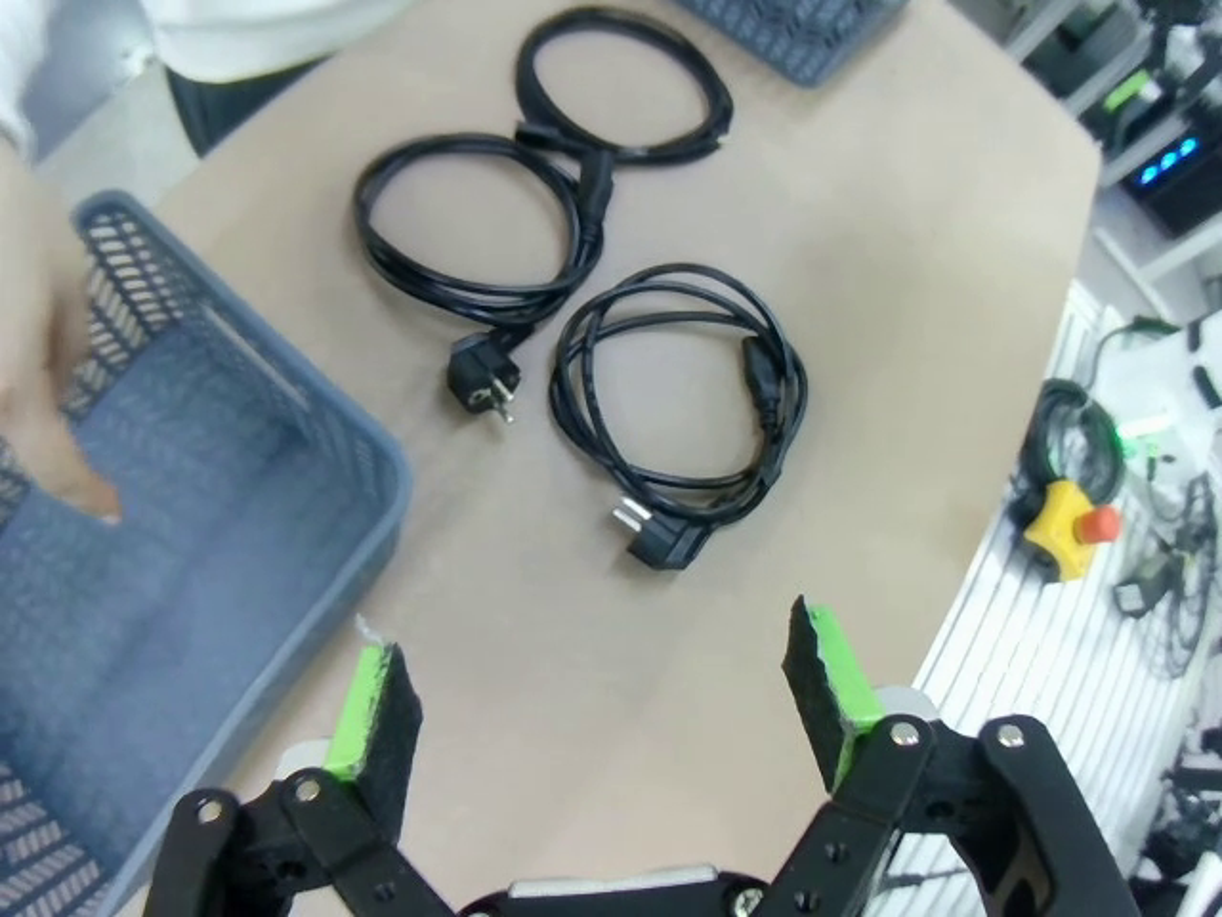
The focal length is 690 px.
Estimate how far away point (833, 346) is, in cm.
46.0
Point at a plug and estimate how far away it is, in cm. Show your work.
Location: (482, 373)
Endpoints: (476, 413), (491, 336)
Size in the image = √((491 − 476)² + (413 − 336)²) = 78 px
Actual size ≈ 4.4 cm
Depth = focal length × actual size ÷ size in the image = 690 × 4.4 ÷ 78 = 38.9 cm
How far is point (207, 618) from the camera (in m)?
0.33
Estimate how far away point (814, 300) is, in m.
0.47
